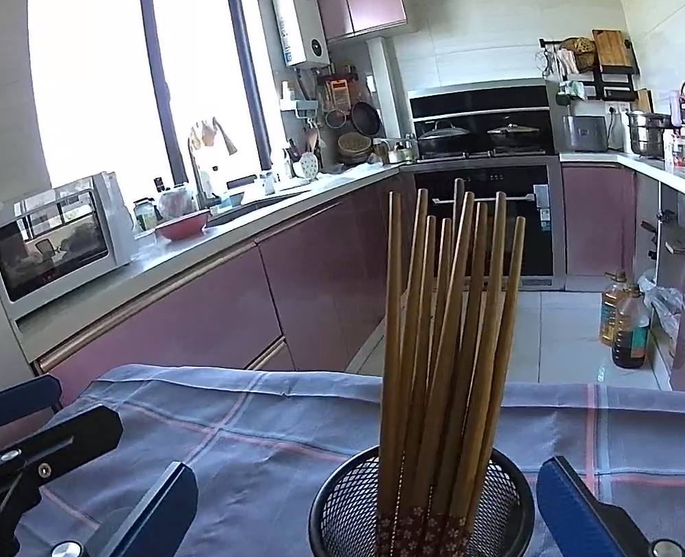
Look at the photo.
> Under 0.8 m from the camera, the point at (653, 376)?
No
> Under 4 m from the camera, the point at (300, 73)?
Yes
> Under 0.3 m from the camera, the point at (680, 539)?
Yes
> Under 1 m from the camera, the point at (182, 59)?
No
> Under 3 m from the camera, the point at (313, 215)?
Yes
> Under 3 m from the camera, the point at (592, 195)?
Yes
